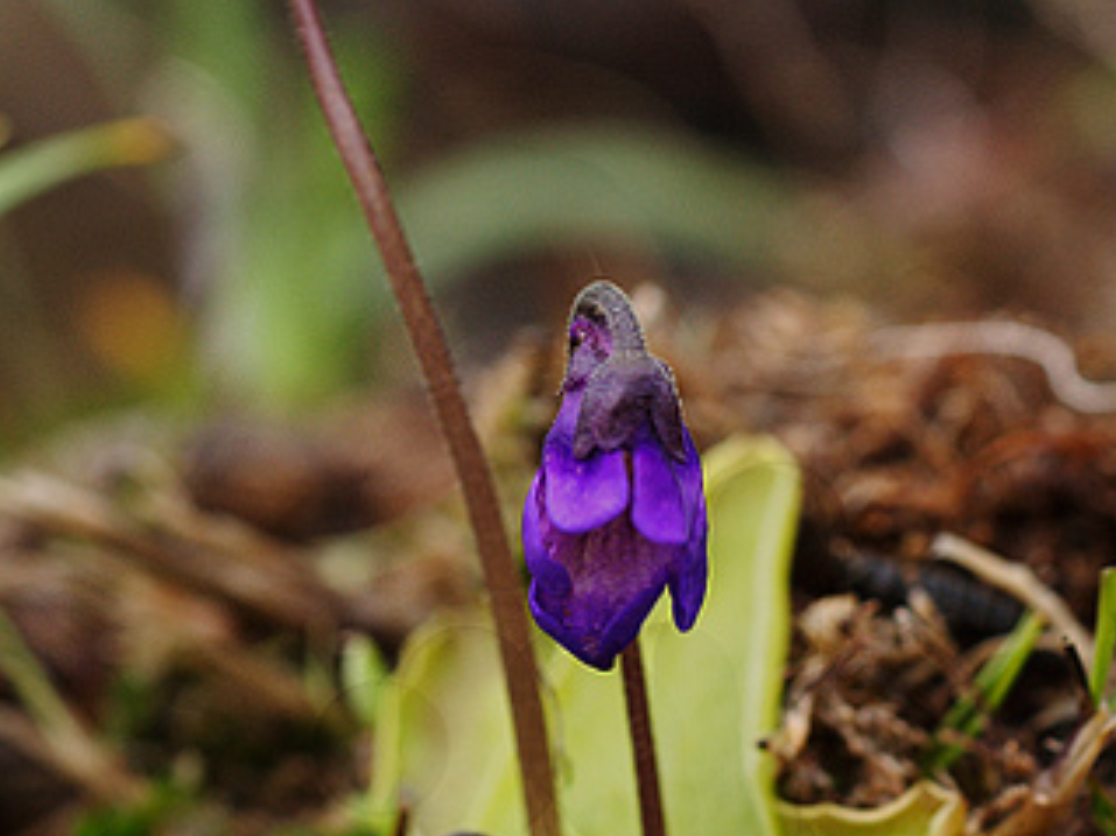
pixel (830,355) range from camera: 19cm.
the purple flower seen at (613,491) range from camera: 12cm.
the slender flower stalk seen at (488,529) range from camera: 13cm.
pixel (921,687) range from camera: 16cm.
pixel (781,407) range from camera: 19cm.
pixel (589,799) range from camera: 16cm.
